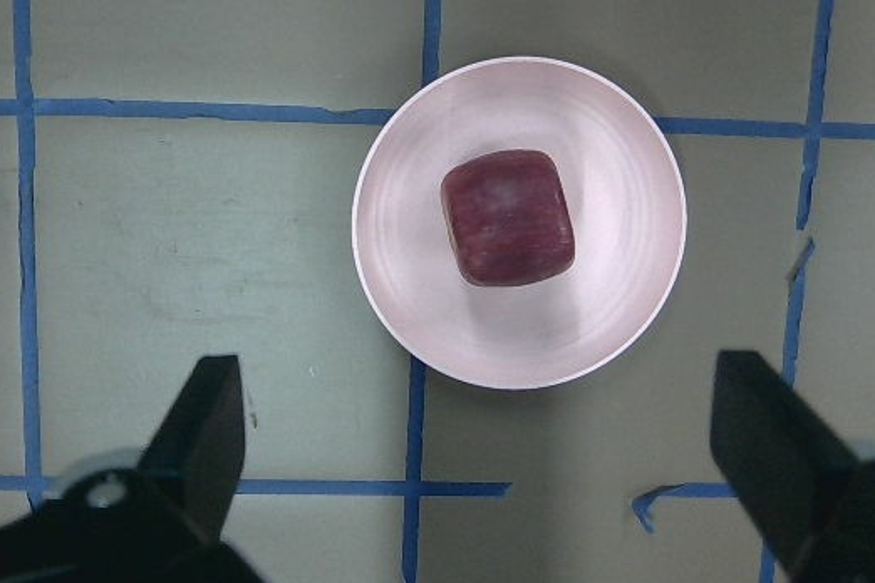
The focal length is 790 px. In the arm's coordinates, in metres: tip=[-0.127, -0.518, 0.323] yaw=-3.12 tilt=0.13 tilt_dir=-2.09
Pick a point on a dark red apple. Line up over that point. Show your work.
Dark red apple: pixel (507, 216)
Spot straight below the gripper: (416, 199)
Gap right in the picture ≈ 0.043 m
Gap up in the picture ≈ -0.001 m
Picture right, in the arm's axes = (cos(yaw), sin(yaw)) = (cos(-3.12), sin(-3.12)) = (-1.000, -0.022)
Picture up, in the arm's axes = (-sin(yaw), cos(yaw)) = (0.022, -1.000)
Move = gap right × picture right + gap up × picture up = 0.043 × (-1.000, -0.022) + (-0.001) × (0.022, -1.000) = (-0.043, 0.000) m
Goal = tip + move = (-0.127, -0.518) + (-0.043, 0.000) = (-0.170, -0.518) m
Length of the move = √((-0.043)² + 0.000²) = 0.043 m
Already lined up (within 0.02 m)? 0.043 ≥ 0.02, so no
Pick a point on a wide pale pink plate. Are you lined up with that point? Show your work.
Wide pale pink plate: pixel (624, 272)
Spot straight below the gripper: (416, 199)
Gap right in the picture ≈ 0.125 m
Gap up in the picture ≈ -0.047 m
Picture right, in the arm's axes = (cos(yaw), sin(yaw)) = (cos(-3.12), sin(-3.12)) = (-1.000, -0.022)
Picture up, in the arm's axes = (-sin(yaw), cos(yaw)) = (0.022, -1.000)
Move = gap right × picture right + gap up × picture up = 0.125 × (-1.000, -0.022) + (-0.047) × (0.022, -1.000) = (-0.126, 0.044) m
Goal = tip + move = (-0.127, -0.518) + (-0.126, 0.044) = (-0.253, -0.474) m
Length of the move = √((-0.126)² + 0.044²) = 0.133 m
Lined up (within 0.02 m)? 0.133 ≥ 0.02, so no
